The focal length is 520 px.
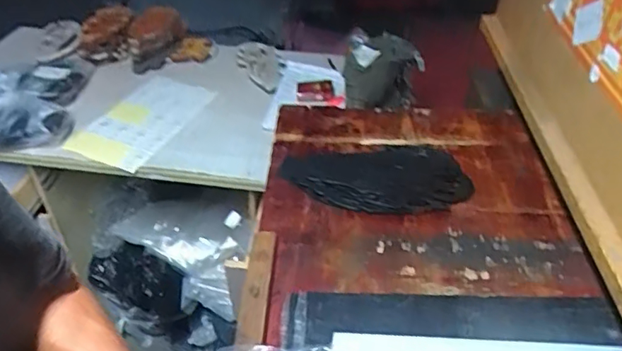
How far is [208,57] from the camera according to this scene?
57.77 inches

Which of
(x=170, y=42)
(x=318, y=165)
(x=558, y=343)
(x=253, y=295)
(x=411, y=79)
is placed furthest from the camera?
(x=170, y=42)

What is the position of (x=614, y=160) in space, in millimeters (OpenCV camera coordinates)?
(357, -17, 606)

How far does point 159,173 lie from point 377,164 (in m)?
0.488

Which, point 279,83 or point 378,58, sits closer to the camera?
point 378,58

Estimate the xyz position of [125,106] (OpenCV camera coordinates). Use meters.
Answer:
(-0.460, -0.171, 1.278)

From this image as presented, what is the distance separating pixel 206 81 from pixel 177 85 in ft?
0.324

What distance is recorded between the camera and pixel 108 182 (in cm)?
155.7

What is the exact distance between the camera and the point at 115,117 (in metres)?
1.239

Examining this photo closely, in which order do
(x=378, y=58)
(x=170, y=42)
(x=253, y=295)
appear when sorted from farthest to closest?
1. (x=170, y=42)
2. (x=378, y=58)
3. (x=253, y=295)

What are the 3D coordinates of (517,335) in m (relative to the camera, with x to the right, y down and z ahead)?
(0.243, 0.188, 0.607)

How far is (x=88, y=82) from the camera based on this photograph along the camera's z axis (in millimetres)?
1373

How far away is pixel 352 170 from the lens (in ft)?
2.753

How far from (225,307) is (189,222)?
0.305 meters

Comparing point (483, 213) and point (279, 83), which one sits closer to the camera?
point (483, 213)

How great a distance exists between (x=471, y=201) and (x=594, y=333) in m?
0.262

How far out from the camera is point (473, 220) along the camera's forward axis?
0.781 metres

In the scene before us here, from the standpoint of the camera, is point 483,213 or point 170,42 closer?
point 483,213

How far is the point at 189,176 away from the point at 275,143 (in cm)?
25.5

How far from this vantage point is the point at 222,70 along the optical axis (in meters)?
1.453

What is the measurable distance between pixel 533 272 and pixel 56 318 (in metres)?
0.592

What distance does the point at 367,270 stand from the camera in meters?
0.715

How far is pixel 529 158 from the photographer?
0.880 metres
